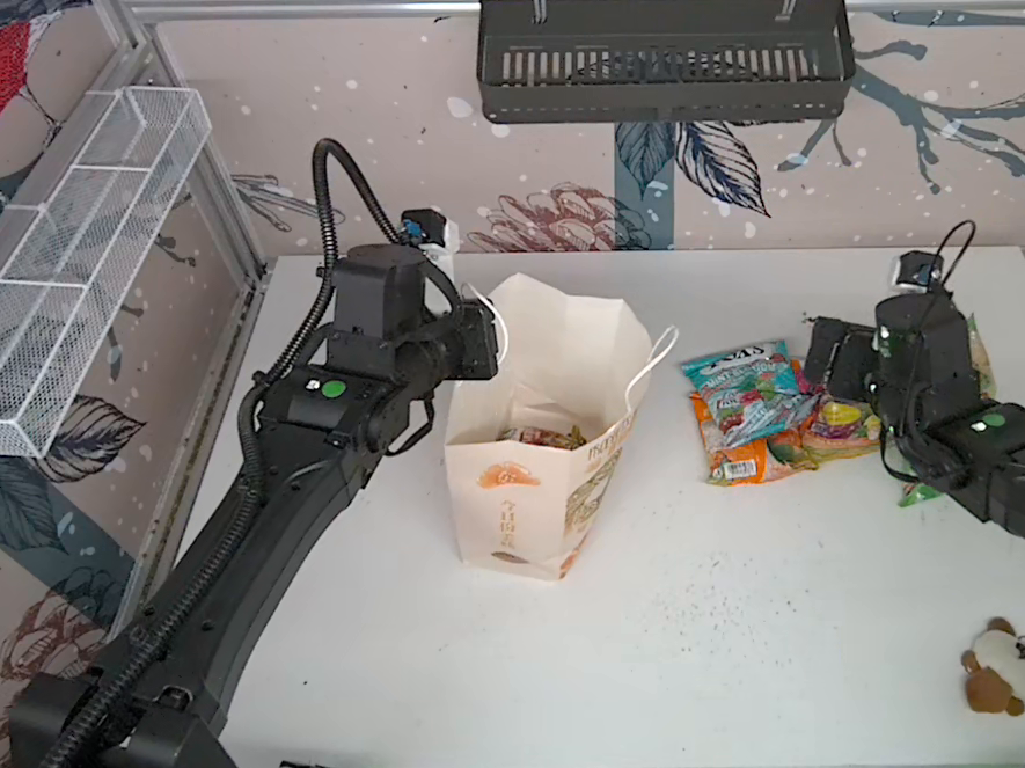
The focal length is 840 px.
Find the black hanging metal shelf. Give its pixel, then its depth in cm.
(554, 58), 95.8 cm
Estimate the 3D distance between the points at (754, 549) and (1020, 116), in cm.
65.9
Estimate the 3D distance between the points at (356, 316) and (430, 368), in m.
0.089
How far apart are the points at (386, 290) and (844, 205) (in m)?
0.812
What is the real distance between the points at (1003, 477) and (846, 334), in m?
0.216
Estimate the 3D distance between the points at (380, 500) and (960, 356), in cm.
66.1
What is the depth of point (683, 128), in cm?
112.0
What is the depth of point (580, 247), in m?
1.260
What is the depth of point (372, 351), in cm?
59.6
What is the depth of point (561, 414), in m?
1.033
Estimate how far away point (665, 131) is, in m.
1.122
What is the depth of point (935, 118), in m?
1.105
